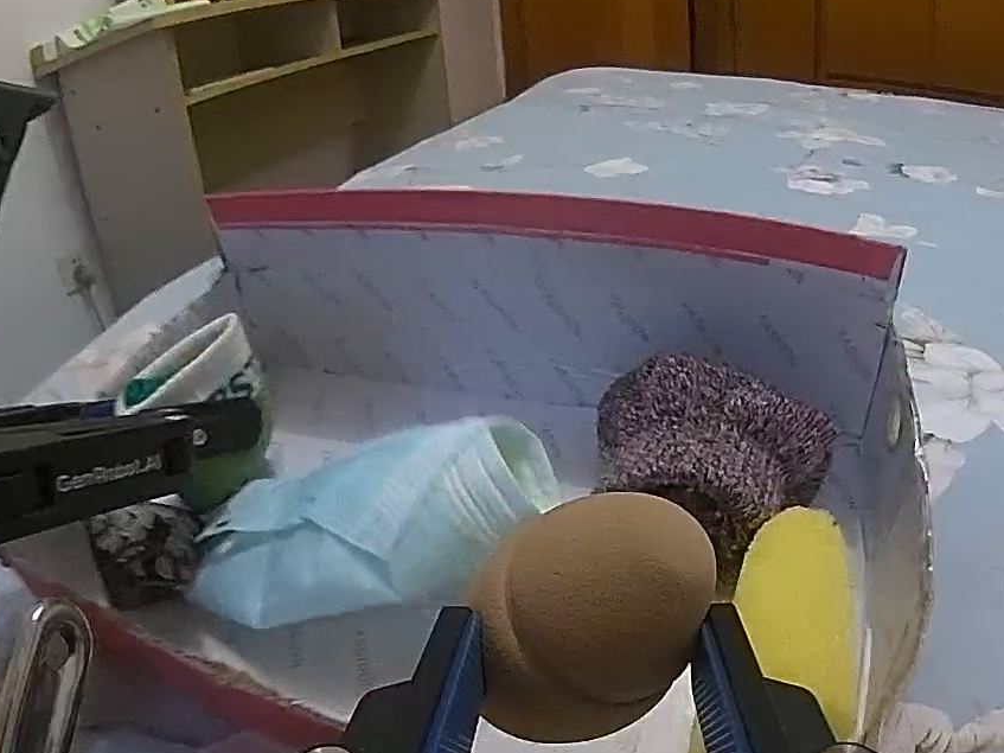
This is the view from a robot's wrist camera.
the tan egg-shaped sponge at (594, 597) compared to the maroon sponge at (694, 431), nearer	tan egg-shaped sponge
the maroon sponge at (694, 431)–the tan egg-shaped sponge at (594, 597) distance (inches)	4
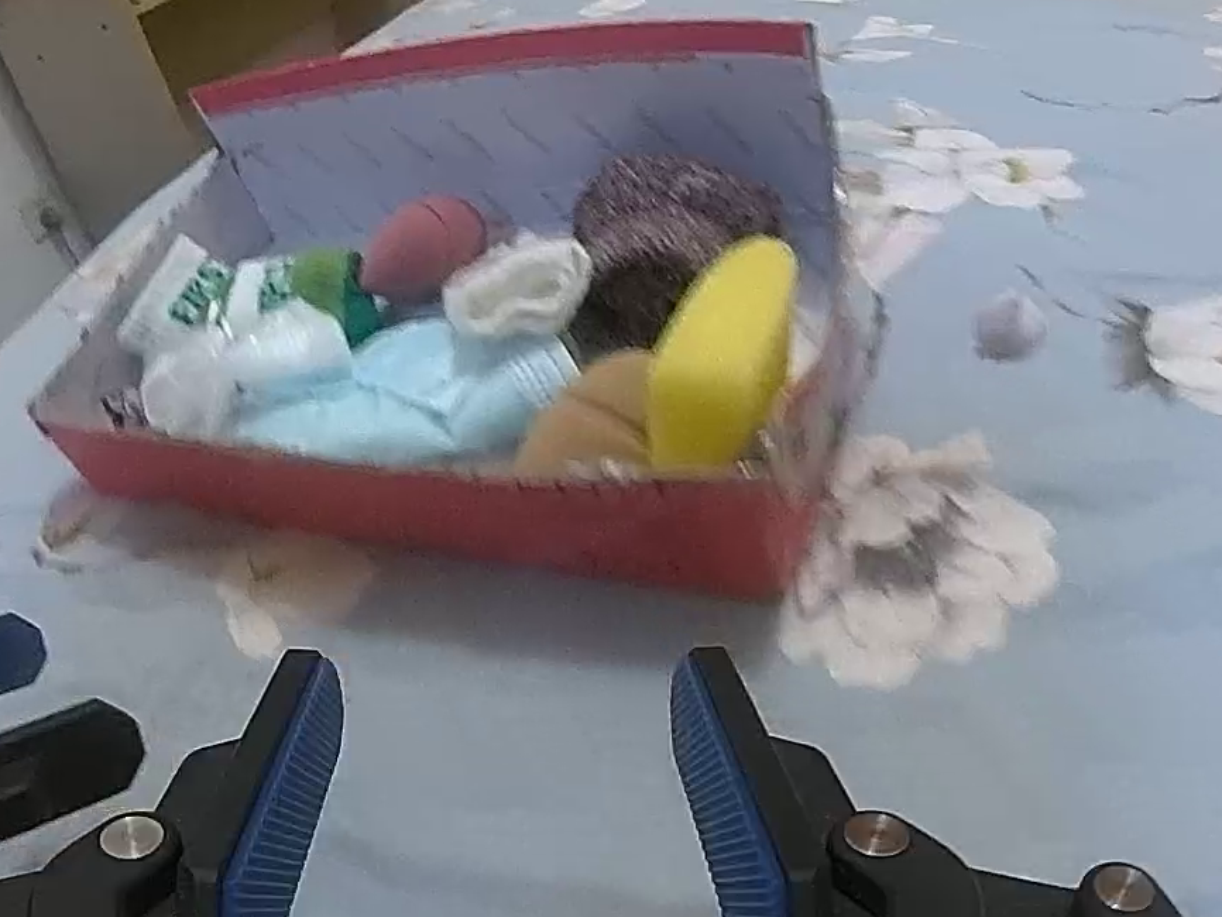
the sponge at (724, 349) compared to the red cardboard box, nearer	sponge
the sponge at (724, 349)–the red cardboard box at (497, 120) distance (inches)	7
